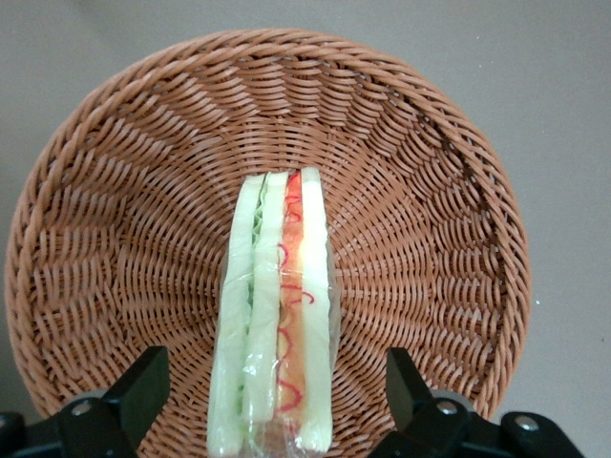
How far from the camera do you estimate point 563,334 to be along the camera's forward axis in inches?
11.00

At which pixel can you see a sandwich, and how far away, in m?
[290,324], 0.158 m

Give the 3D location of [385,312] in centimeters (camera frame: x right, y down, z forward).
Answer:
(5.2, 5.3, 24.9)

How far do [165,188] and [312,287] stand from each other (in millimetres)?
128

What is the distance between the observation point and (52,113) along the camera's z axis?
0.242 metres

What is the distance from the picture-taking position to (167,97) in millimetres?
205

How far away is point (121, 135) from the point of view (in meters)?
0.209

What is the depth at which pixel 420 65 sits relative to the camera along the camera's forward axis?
0.826 ft

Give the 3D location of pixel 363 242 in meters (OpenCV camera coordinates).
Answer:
(0.036, 0.006, 0.243)

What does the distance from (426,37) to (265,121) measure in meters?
0.124

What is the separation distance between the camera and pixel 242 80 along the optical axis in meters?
0.210

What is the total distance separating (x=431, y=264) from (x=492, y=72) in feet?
0.458

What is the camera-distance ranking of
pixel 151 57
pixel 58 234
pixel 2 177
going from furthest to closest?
pixel 2 177 → pixel 58 234 → pixel 151 57

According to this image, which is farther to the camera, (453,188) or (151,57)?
(453,188)

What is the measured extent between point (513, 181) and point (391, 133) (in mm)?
107

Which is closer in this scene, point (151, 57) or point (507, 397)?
point (151, 57)

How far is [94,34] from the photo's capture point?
0.782 feet

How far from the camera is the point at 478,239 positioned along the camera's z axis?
220 mm
